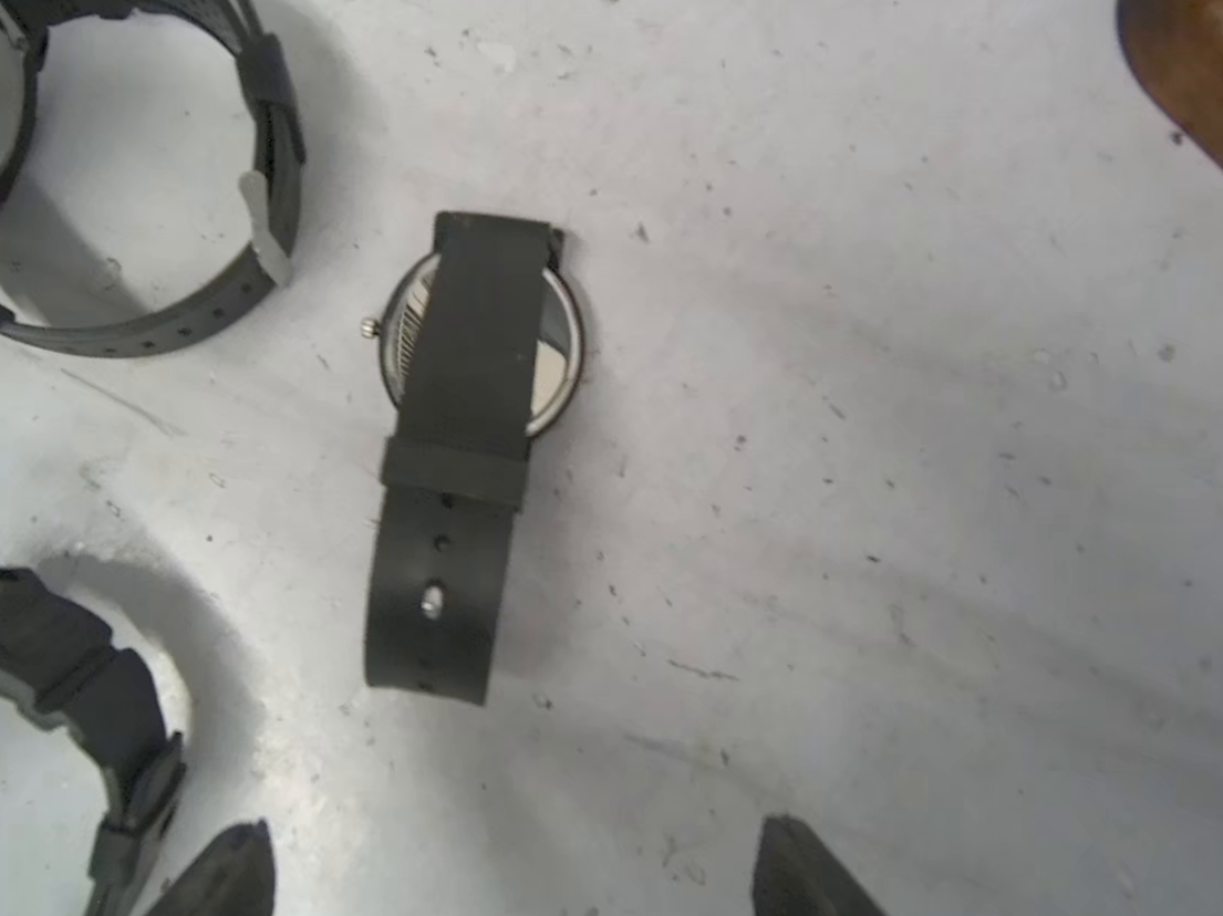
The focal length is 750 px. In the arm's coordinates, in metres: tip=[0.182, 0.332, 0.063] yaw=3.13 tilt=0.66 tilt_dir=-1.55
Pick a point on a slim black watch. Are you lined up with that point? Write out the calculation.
Slim black watch: at (464, 425)
Spot straight below the gripper: (516, 783)
Gap right in the picture ~ -0.009 m
Gap up in the picture ~ 0.056 m
Picture right, in the arm's axes = (cos(yaw), sin(yaw)) = (cos(3.13), sin(3.13)) = (-1.000, 0.012)
Picture up, in the arm's axes = (-sin(yaw), cos(yaw)) = (-0.012, -1.000)
Move = gap right * picture right + gap up * picture up = -0.009 * (-1.000, 0.012) + 0.056 * (-0.012, -1.000) = (0.008, -0.056) m
New position = tip + move = (0.182, 0.332) + (0.008, -0.056) = (0.190, 0.276) m
Length of the move = sqrt(0.008**2 + (-0.056)**2) = 0.057 m
Lined up (within 0.02 m)? 0.057 >= 0.02, so no
